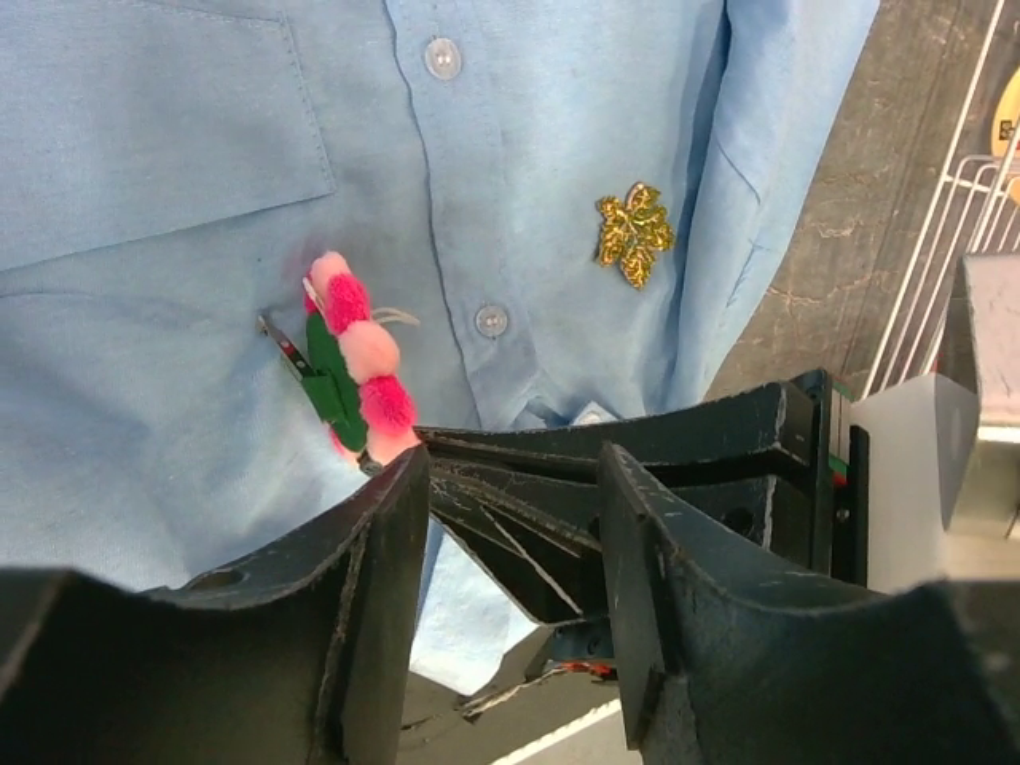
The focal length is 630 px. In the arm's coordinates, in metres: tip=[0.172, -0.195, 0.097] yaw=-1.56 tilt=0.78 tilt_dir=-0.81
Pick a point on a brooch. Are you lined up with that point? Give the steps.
Brooch: at (356, 370)
Going straight down, the gripper lands at: (371, 366)
Error right in the picture ≈ -0.016 m
Error up in the picture ≈ 0.011 m
Picture right, in the arm's axes = (cos(yaw), sin(yaw)) = (cos(-1.56), sin(-1.56)) = (0.011, -1.000)
Picture up, in the arm's axes = (-sin(yaw), cos(yaw)) = (1.000, 0.011)
Move = error right × picture right + error up × picture up = -0.016 × (0.011, -1.000) + 0.011 × (1.000, 0.011) = (0.011, 0.016) m
Goal = tip + move = (0.172, -0.195) + (0.011, 0.016) = (0.183, -0.179) m
Length of the move = √(0.011² + 0.016²) = 0.019 m
Lined up (within 0.02 m)? 0.019 < 0.02, so yes
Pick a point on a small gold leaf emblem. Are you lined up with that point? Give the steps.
Small gold leaf emblem: at (633, 235)
Going straight down, the gripper lands at: (371, 366)
Error right in the picture ≈ 0.120 m
Error up in the picture ≈ 0.034 m
Picture right, in the arm's axes = (cos(yaw), sin(yaw)) = (cos(-1.56), sin(-1.56)) = (0.011, -1.000)
Picture up, in the arm's axes = (-sin(yaw), cos(yaw)) = (1.000, 0.011)
Move = error right × picture right + error up × picture up = 0.120 × (0.011, -1.000) + 0.034 × (1.000, 0.011) = (0.035, -0.120) m
Goal = tip + move = (0.172, -0.195) + (0.035, -0.120) = (0.207, -0.315) m
Length of the move = √(0.035² + (-0.120)²) = 0.125 m
Lined up (within 0.02 m)? 0.125 ≥ 0.02, so no
